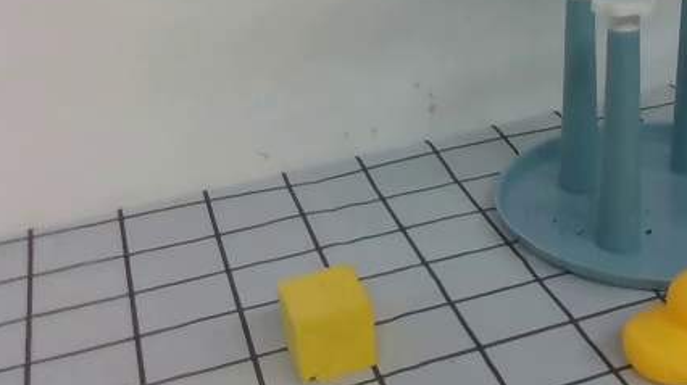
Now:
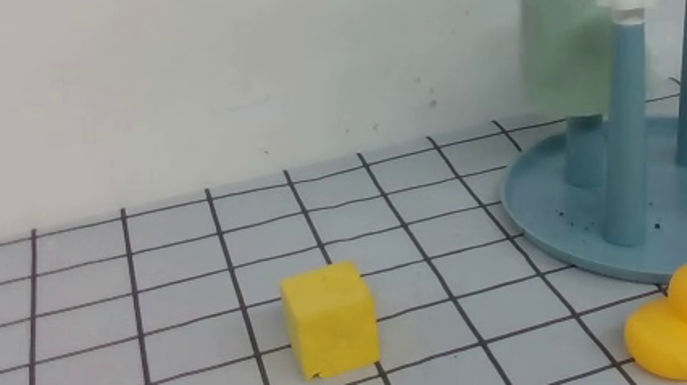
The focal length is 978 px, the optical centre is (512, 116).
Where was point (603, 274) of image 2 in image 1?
[601, 280]
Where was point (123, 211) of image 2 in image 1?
[120, 212]
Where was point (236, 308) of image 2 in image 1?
[233, 310]
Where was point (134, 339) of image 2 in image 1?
[130, 340]
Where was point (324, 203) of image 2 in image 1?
[323, 206]
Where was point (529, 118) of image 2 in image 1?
[529, 123]
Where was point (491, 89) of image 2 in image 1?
[490, 94]
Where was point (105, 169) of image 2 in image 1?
[103, 170]
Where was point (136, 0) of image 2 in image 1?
[136, 1]
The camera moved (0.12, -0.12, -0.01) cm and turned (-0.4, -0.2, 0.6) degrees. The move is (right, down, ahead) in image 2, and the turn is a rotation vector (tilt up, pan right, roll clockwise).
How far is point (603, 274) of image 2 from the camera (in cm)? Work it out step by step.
In image 1: (601, 280)
Lens distortion: small
Without the rotation = (601, 280) rotated by (0.4, 0.2, -0.6) degrees = (606, 272)
Shift in x = 606 − 603 = 3 px, too small to triangulate
Depth by eye ≈ 50.1 cm
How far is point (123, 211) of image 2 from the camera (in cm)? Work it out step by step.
In image 1: (120, 212)
Lens distortion: small
Without the rotation = (120, 212) rotated by (0.4, 0.2, -0.6) degrees = (125, 209)
Shift in x = 125 − 123 = 2 px, too small to triangulate
Depth by eye ≈ 57.6 cm
